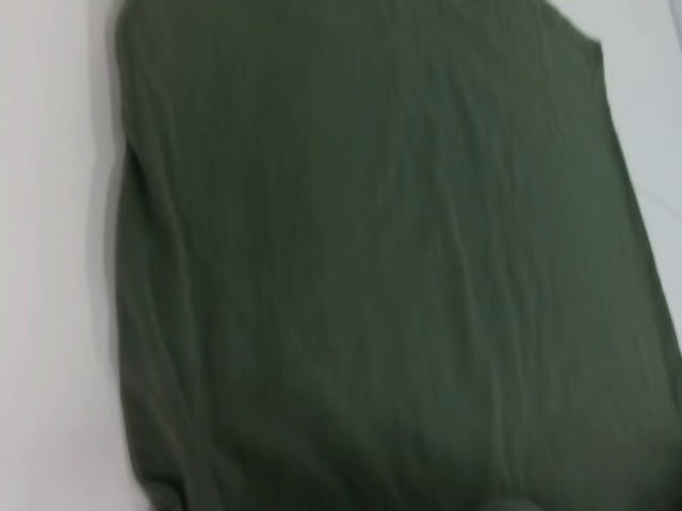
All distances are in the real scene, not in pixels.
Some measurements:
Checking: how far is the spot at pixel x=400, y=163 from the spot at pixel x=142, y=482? ~8.6 in
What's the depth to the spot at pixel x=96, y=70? ~9.4 in
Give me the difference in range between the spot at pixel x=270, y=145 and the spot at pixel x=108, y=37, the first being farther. ~1.7 in
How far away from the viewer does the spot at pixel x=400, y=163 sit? ~14.1 in
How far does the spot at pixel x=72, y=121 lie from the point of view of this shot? ~8.9 in
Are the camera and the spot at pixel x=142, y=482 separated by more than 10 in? no
